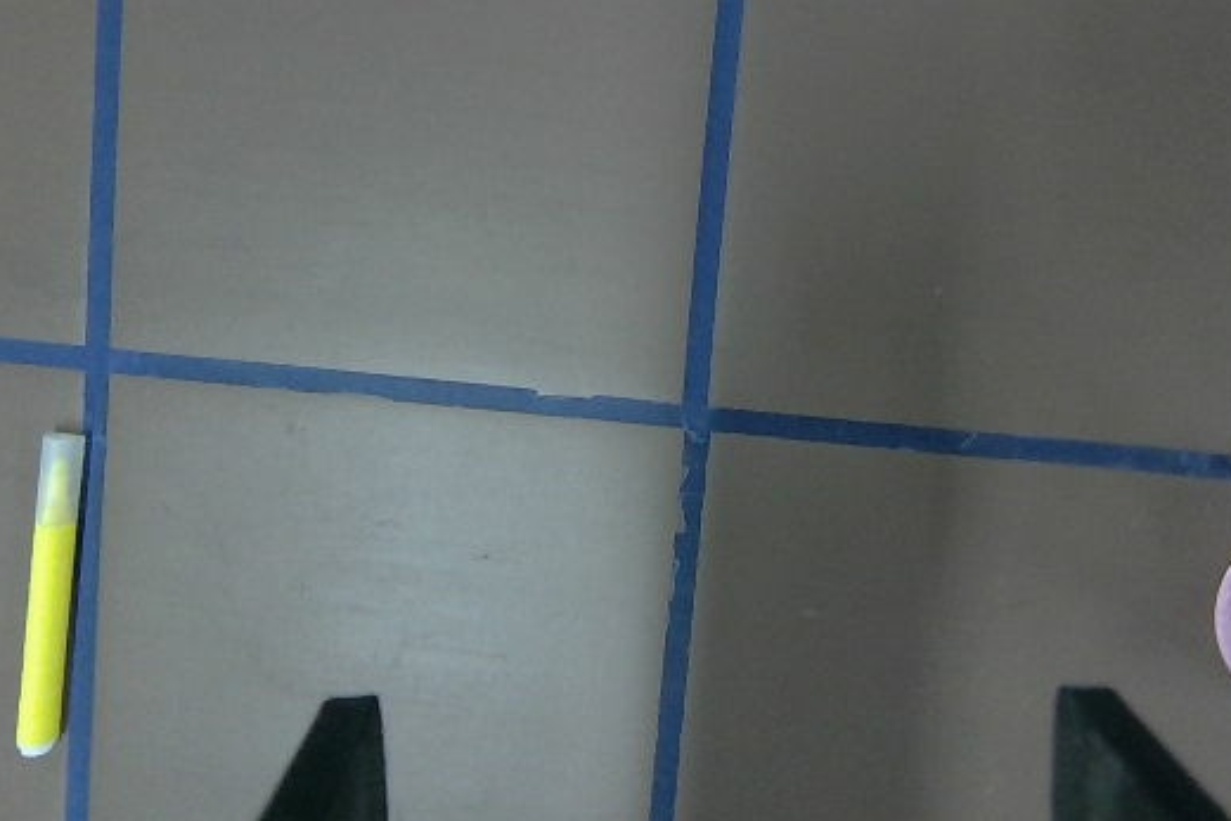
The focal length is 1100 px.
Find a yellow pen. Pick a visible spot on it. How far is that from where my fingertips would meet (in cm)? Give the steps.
Where the fingertips would meet: pixel (711, 714), depth ≈ 16.0 cm
Yellow pen: pixel (55, 540), depth ≈ 43.7 cm
Forward = object depth − fingertip depth = 43.7 − 16.0 = 27.7 cm
Right of the fingertips ≈ -24.0 cm
Down from the fingertips ≈ 3.0 cm
Distance = √(forward² + right² + down²) = √(27.7² + (-24.0)² + 3.0²) = 36.8 cm
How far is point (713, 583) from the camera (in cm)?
43.2
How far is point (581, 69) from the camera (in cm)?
42.1
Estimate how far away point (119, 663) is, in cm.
44.9
